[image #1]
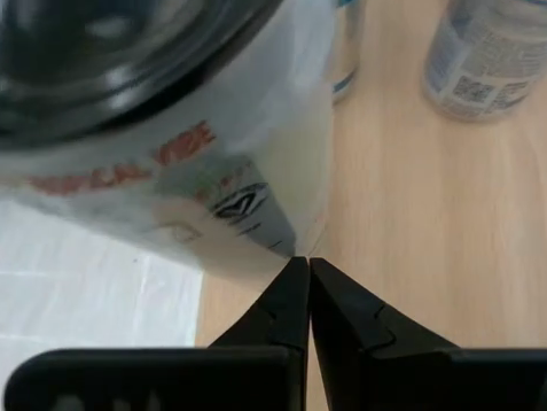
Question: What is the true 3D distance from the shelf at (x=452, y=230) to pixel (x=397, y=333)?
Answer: 14.7 centimeters.

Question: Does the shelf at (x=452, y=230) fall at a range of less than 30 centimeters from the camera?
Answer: Yes.

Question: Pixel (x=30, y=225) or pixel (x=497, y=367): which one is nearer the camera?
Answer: Pixel (x=497, y=367).

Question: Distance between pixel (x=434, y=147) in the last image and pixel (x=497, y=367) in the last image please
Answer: 18.7 centimeters.

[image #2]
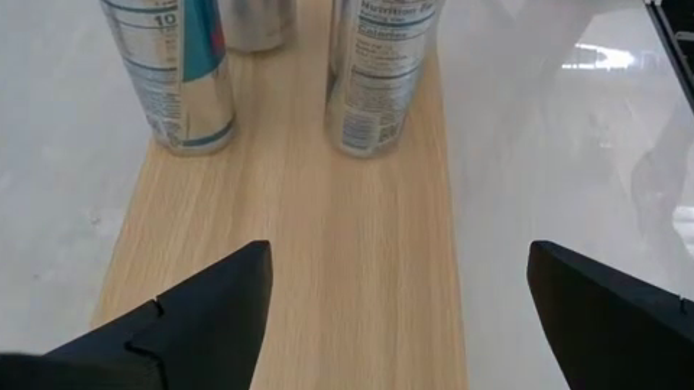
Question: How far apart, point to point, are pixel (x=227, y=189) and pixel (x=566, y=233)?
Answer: 27.0 centimeters.

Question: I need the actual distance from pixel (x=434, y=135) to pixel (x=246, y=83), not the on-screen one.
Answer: 15.5 centimeters.

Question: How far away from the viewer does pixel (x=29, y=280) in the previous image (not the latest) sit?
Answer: 26.6 centimeters.

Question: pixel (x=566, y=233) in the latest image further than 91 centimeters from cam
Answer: No.

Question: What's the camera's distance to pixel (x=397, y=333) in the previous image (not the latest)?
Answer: 6.2 centimeters.

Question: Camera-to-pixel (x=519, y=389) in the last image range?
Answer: 31.0 centimeters.

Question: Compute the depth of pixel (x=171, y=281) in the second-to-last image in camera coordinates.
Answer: 25.2 centimeters.

